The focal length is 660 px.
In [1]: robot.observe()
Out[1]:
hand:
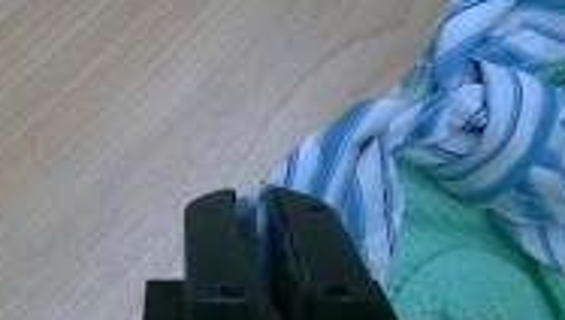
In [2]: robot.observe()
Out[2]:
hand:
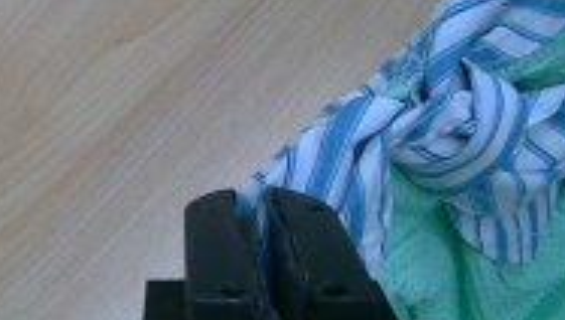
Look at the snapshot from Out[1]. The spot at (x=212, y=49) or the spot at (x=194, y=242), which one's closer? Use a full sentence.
When the spot at (x=194, y=242) and the spot at (x=212, y=49) are compared by distance to the camera, the closer is the spot at (x=194, y=242).
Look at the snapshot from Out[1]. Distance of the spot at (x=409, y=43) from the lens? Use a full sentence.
The spot at (x=409, y=43) lies at roughly 19.9 cm from the camera.
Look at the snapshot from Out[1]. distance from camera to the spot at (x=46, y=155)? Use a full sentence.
The z-distance from the camera to the spot at (x=46, y=155) is 16.4 cm.
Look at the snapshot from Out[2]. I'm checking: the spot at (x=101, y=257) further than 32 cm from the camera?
no
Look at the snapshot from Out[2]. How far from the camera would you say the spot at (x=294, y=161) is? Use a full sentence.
The camera is separated from the spot at (x=294, y=161) by 9.9 cm.
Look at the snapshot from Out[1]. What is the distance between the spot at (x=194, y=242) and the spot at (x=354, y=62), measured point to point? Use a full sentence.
As the crow flies, the spot at (x=194, y=242) to the spot at (x=354, y=62) is 11.6 cm.
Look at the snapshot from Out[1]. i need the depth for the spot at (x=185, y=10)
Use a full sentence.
The range from the camera to the spot at (x=185, y=10) is 19.0 cm.
